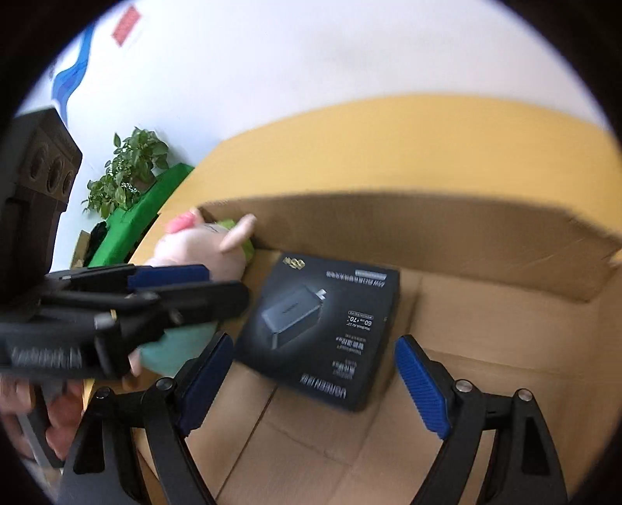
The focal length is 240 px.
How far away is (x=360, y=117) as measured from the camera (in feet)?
1.370

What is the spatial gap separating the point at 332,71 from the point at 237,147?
0.369 meters

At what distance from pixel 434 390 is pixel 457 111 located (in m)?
0.470

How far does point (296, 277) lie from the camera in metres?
0.196

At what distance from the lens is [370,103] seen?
17.61 inches

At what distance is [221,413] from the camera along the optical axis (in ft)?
0.622

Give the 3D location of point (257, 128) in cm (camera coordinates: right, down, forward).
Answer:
(-17.9, -45.9, 68.1)

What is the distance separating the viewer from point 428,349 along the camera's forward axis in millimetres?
153

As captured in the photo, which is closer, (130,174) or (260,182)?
(260,182)

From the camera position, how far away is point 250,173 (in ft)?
1.551

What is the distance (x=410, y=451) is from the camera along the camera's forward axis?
11.7cm

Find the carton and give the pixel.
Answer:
(467,233)

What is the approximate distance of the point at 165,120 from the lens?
796 mm

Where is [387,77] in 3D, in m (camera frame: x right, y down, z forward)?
(0.200, -0.500, 0.455)

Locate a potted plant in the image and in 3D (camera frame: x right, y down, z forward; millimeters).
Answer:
[128,171], at (-840, -442, 795)

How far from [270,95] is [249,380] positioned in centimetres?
78.5

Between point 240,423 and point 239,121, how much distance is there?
91.2cm

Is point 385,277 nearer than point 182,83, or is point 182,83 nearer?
point 385,277

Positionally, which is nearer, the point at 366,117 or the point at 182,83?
the point at 366,117
